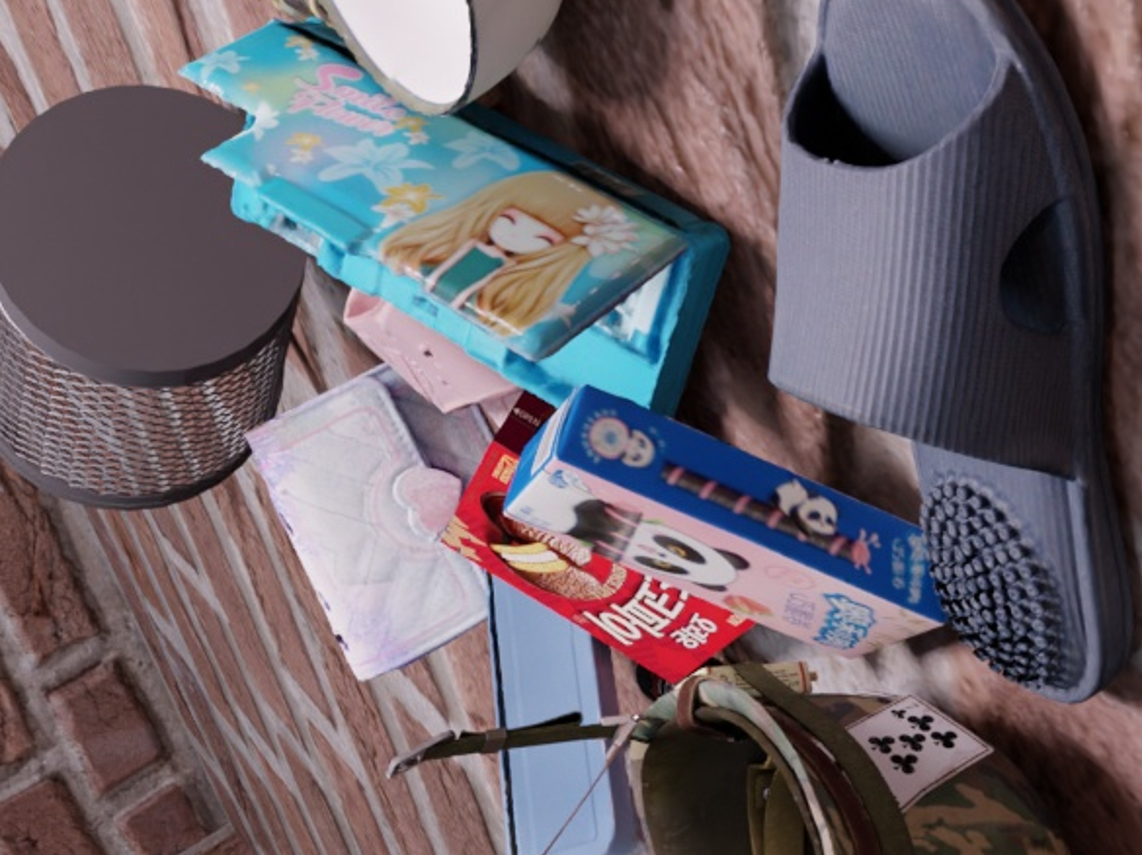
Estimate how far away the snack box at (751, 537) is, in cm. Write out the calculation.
Opposite edges: (529, 444), (945, 624)
Actual span ~ 16.7 cm
Span in the image = sqrt((945 - 529)**2 + (624 - 444)**2) = 453 px
Focal length ~ 1790 px
Distance = focal length * actual span / span in the image = 1790 * 16.7 / 453 = 66.0 cm
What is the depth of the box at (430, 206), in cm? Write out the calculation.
Opposite edges: (180, 71), (701, 331)
Actual span ~ 22.6 cm
Span in the image = sqrt((701 - 180)**2 + (331 - 71)**2) = 582 px
Distance = focal length * actual span / span in the image = 1790 * 22.6 / 582 = 69.5 cm
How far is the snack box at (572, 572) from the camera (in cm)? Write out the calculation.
Opposite edges: (488, 443), (699, 668)
Actual span ~ 13.8 cm
Span in the image = sqrt((699 - 488)**2 + (668 - 443)**2) = 308 px
Distance = focal length * actual span / span in the image = 1790 * 13.8 / 308 = 80.2 cm
